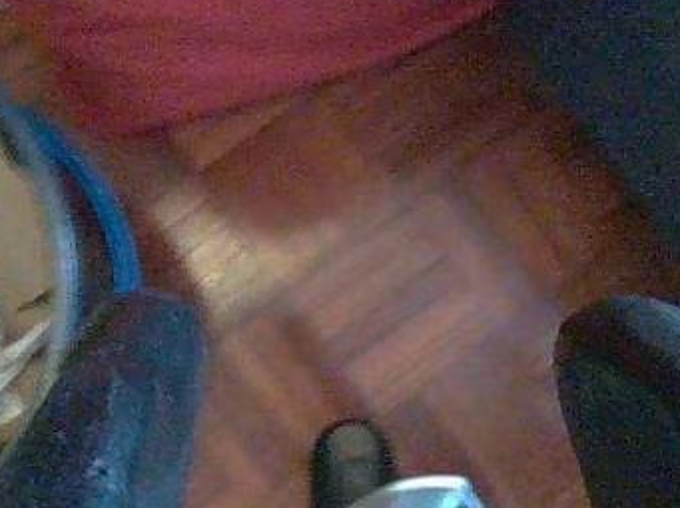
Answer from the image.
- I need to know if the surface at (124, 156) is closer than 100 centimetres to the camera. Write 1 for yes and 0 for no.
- 1
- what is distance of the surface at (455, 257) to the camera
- 65.2 centimetres
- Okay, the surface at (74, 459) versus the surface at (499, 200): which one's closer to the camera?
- the surface at (74, 459)
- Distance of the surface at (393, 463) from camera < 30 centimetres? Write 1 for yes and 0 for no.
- 0
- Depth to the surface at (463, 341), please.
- 64.7 centimetres
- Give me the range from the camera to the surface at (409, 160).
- 65.8 centimetres
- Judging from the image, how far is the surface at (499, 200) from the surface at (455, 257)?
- 5.9 centimetres
